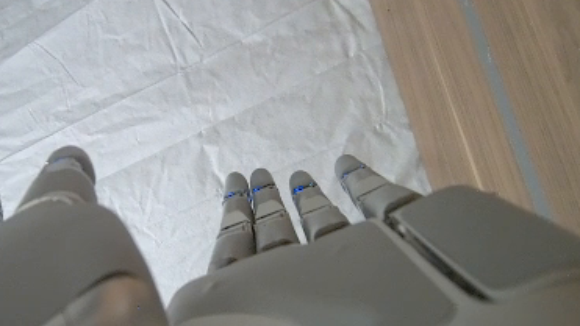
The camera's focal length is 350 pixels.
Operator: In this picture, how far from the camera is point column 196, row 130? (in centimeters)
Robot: Approximately 63.3 centimeters
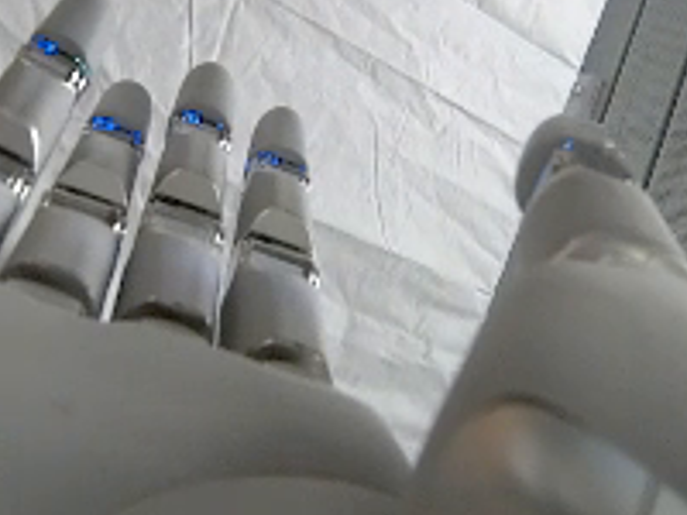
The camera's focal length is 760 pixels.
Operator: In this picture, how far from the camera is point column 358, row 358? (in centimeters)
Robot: Approximately 98.1 centimeters
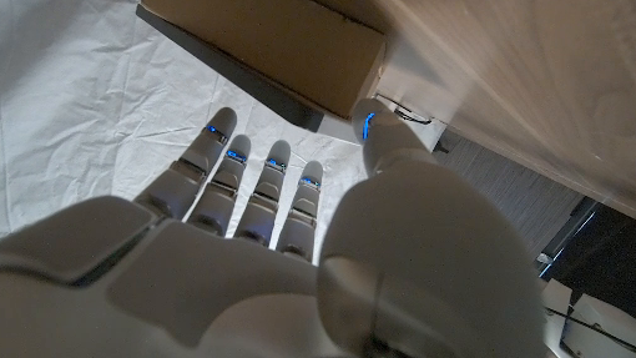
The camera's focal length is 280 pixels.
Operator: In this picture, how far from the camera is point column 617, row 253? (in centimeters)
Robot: Approximately 152.0 centimeters
